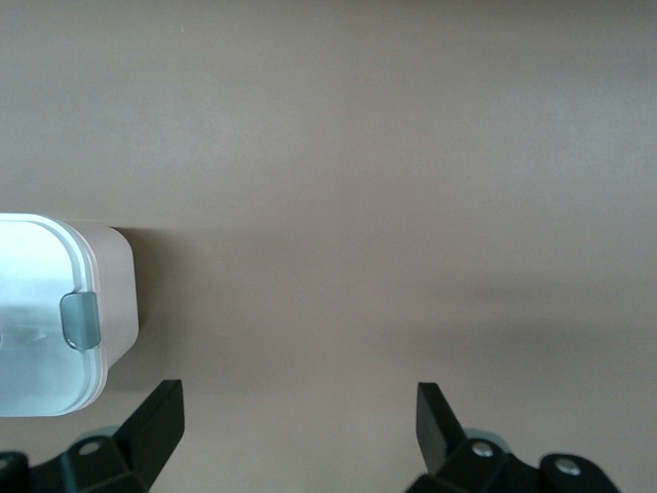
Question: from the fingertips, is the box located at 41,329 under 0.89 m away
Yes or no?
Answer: yes

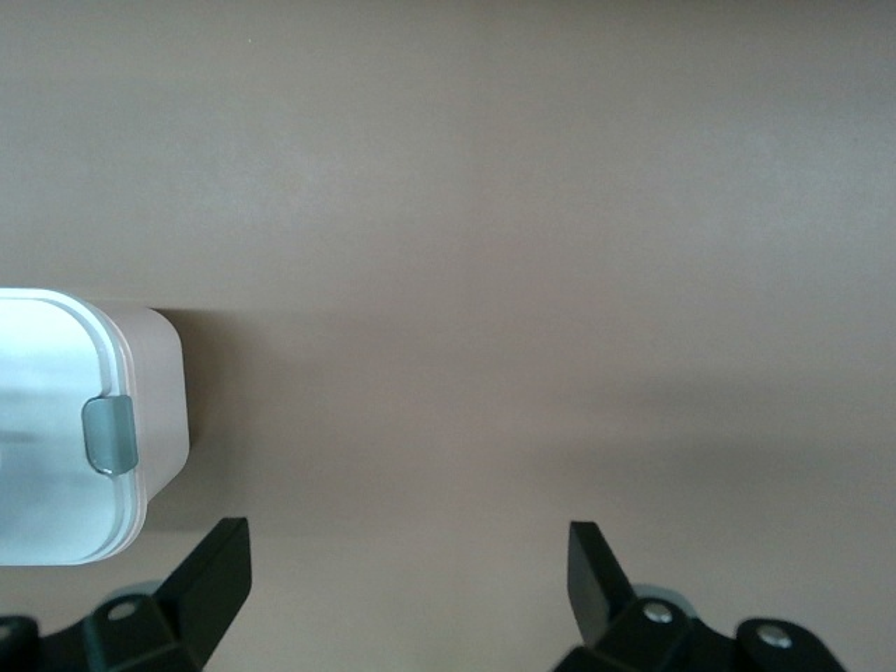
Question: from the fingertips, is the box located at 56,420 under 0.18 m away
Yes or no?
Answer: no

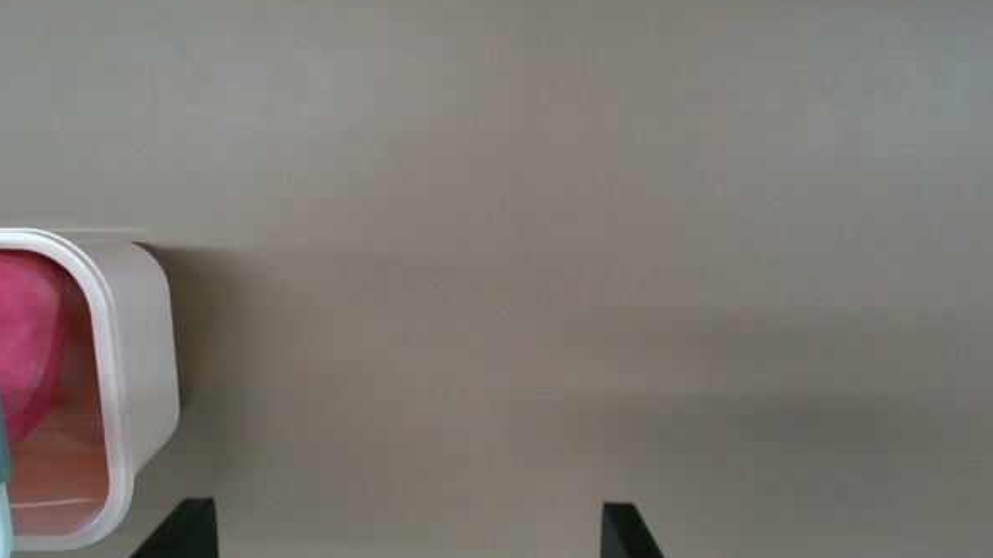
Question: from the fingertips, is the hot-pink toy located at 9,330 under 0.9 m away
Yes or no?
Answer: yes

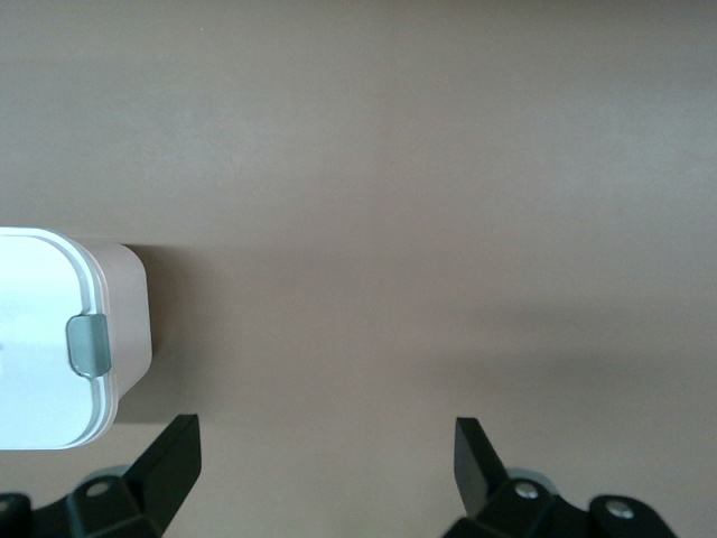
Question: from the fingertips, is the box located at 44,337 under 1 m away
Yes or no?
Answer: yes

